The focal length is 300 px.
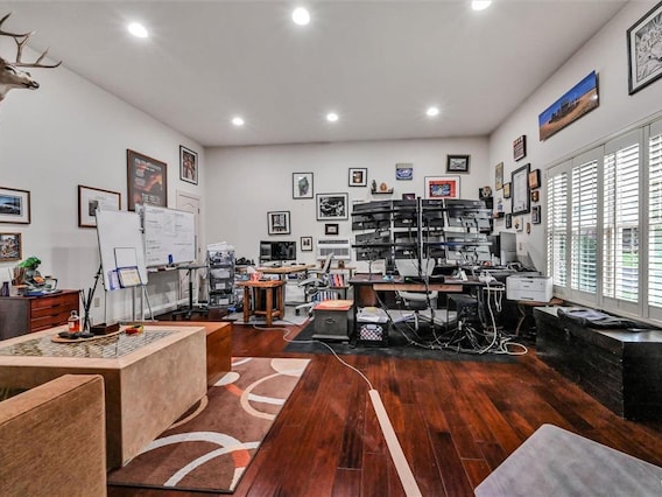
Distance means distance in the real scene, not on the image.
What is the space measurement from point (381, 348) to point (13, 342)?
302 centimetres

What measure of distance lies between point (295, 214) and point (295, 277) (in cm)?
136

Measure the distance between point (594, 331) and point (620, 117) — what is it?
191 cm

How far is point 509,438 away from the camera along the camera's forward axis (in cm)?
180

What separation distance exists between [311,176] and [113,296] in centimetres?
396

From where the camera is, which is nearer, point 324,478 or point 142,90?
point 324,478

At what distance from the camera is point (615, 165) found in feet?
8.86

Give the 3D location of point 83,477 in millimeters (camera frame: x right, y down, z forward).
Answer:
(-822, 760, 998)

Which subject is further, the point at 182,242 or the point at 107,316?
the point at 182,242

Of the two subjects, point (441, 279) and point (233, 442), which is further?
point (441, 279)

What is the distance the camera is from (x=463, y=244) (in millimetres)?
3302

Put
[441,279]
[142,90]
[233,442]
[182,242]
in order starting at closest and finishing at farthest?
1. [233,442]
2. [441,279]
3. [142,90]
4. [182,242]

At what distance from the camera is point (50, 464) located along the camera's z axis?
0.89 meters

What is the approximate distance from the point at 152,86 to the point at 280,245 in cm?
322

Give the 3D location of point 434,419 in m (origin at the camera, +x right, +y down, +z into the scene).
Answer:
(0.68, 1.13, 2.00)

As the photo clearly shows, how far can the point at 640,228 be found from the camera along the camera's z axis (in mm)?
2433

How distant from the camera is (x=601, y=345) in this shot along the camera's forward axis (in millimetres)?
2191

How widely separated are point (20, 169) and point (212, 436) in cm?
336

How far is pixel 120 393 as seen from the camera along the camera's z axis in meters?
1.47

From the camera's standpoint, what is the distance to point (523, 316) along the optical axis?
3.60m

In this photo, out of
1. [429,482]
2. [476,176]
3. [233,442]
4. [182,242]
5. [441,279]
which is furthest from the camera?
[476,176]

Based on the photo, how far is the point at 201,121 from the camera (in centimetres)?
510

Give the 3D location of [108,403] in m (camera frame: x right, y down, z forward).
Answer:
(-1.09, 0.76, 1.47)
